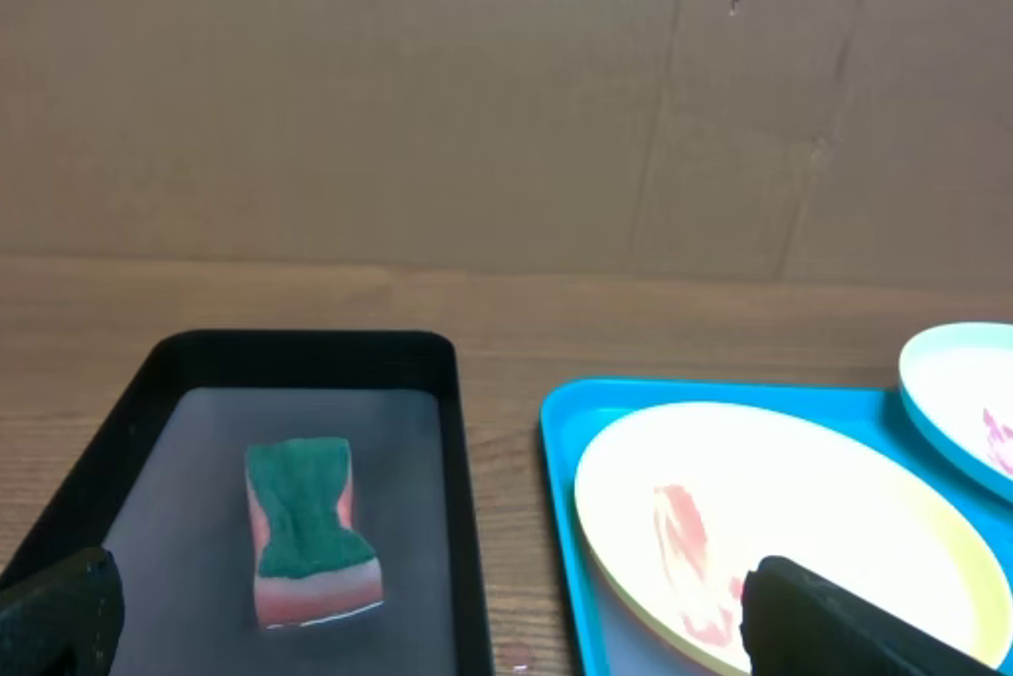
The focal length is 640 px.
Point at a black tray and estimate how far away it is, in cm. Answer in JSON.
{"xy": [320, 368], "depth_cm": 42.3}
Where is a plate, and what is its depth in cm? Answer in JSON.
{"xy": [719, 485], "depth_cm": 34.9}
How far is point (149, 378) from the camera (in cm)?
37.6
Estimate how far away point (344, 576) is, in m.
0.27
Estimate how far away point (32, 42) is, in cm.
54.2
